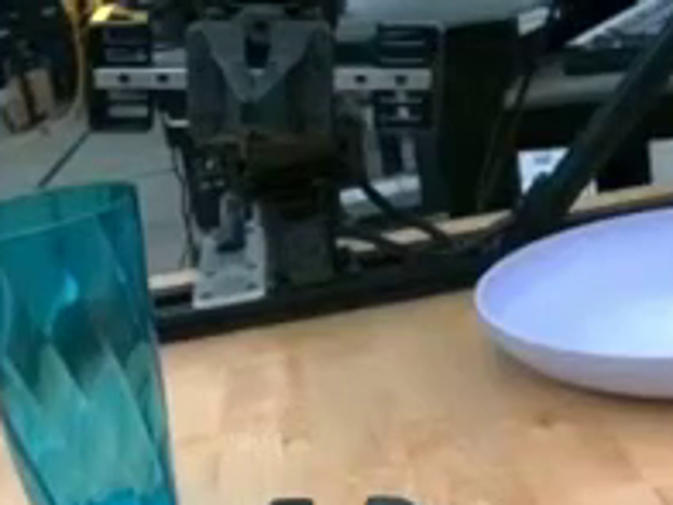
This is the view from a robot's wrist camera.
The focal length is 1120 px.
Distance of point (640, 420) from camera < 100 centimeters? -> Yes
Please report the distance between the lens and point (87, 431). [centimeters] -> 46 centimeters
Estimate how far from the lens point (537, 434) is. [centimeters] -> 54 centimeters
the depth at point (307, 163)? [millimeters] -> 744 millimeters
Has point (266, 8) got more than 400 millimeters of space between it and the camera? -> Yes
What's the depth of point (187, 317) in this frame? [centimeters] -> 75 centimeters
